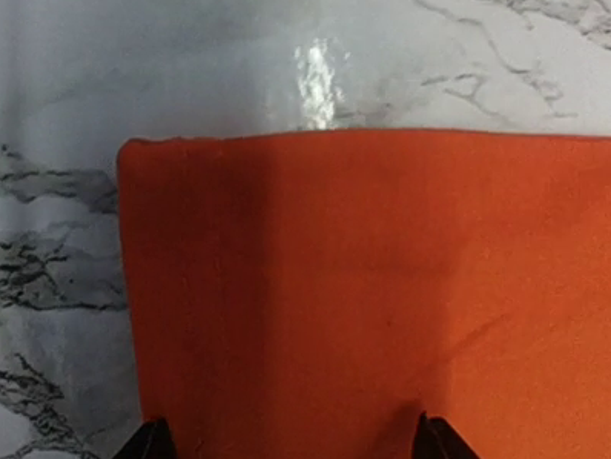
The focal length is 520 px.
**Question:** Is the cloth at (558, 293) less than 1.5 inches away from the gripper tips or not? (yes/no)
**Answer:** No

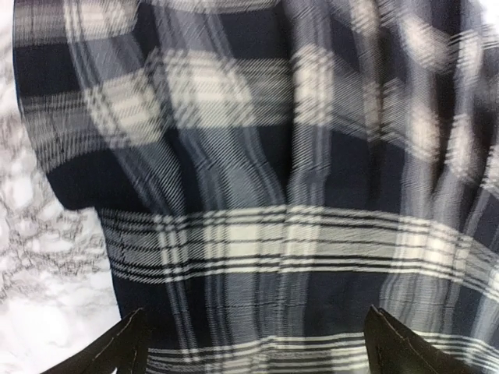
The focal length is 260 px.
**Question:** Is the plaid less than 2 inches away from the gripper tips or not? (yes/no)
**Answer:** No

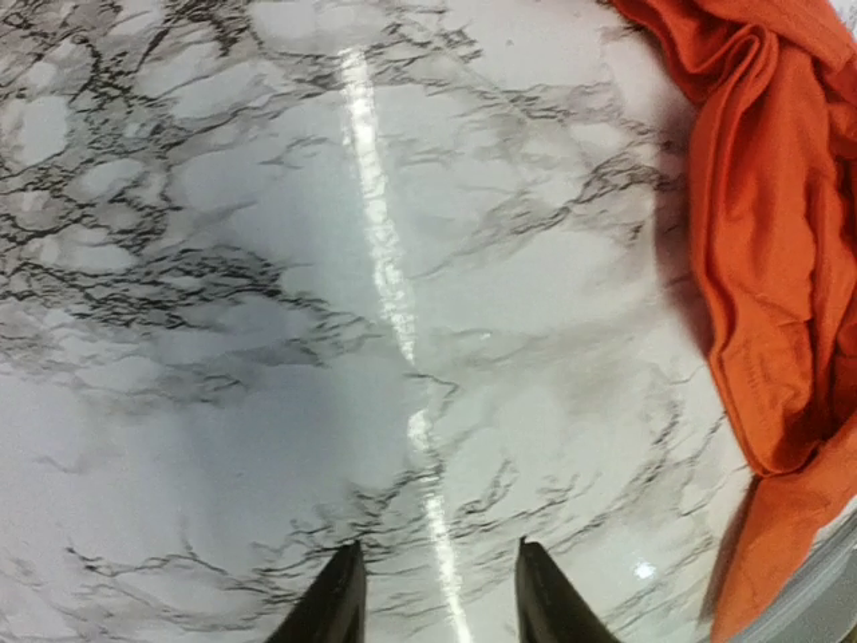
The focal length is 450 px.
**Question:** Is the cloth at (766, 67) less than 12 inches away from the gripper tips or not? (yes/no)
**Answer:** Yes

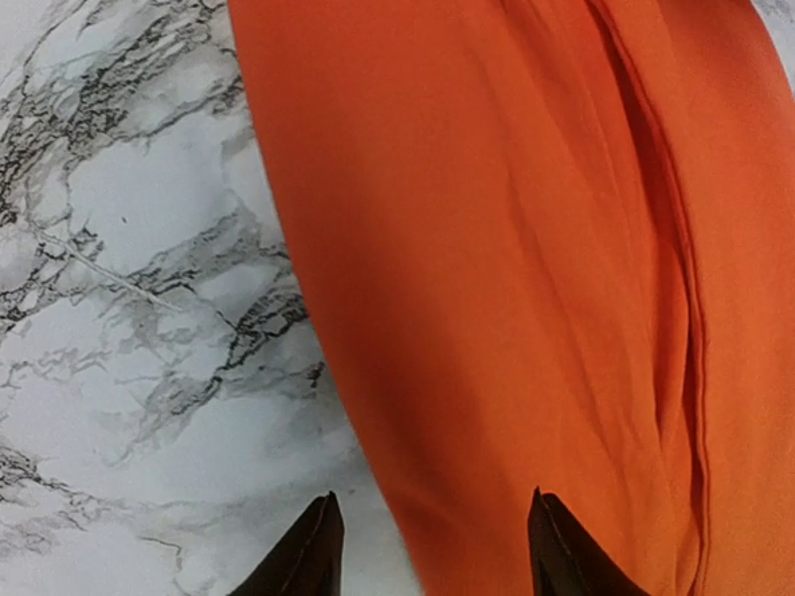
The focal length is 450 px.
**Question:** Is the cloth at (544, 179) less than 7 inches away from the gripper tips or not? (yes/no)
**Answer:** Yes

